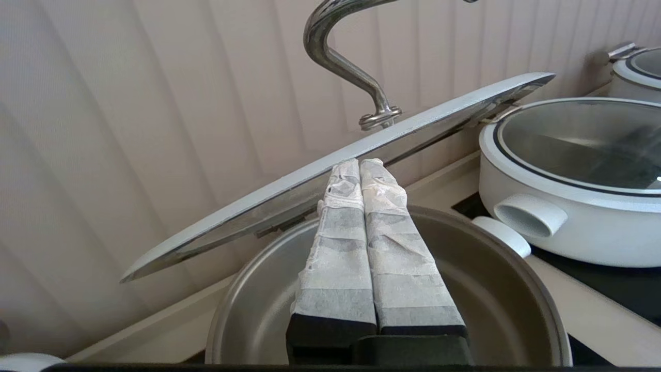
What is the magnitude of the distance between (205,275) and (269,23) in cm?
37.4

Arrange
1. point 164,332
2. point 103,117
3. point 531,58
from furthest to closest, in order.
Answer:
point 531,58
point 164,332
point 103,117

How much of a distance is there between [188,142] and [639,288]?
60.3 centimetres

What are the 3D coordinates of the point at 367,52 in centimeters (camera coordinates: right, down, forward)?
(5.4, -20.7, 50.0)

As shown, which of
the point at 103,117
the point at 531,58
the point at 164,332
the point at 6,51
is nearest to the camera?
the point at 6,51

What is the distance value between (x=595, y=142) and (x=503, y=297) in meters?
0.388

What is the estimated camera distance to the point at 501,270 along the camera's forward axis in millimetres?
356

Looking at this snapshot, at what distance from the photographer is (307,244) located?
444 millimetres

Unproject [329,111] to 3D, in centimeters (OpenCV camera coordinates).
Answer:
(-0.4, -12.3, 52.2)

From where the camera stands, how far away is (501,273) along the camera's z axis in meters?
0.357

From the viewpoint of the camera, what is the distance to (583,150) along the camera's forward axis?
1.866 ft

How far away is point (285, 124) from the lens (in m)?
0.498

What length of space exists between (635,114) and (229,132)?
62.9cm

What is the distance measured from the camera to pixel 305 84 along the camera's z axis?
0.485 m

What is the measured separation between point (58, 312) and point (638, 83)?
3.490ft

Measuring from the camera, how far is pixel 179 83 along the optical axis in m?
0.403

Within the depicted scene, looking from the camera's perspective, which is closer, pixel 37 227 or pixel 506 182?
pixel 37 227

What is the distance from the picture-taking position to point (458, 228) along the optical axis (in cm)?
39.8

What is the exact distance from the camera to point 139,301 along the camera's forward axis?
478 millimetres

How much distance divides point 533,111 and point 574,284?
294 millimetres

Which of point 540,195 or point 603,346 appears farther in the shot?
point 540,195

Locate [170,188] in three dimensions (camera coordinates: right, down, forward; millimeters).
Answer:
(-219, -3, 451)

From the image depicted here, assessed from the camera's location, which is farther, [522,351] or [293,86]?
[293,86]
